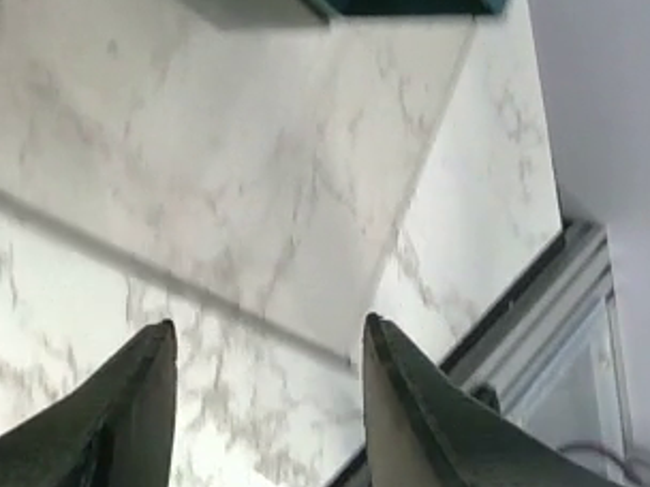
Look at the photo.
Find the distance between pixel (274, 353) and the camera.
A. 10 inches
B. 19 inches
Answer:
B
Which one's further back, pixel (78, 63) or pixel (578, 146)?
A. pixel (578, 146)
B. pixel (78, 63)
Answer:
A
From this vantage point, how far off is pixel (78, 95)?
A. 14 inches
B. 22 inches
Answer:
A
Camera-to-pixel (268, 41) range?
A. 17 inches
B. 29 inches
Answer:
A
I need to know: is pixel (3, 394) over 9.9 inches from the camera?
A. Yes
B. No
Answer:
A
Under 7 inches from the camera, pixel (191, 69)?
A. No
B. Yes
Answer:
A
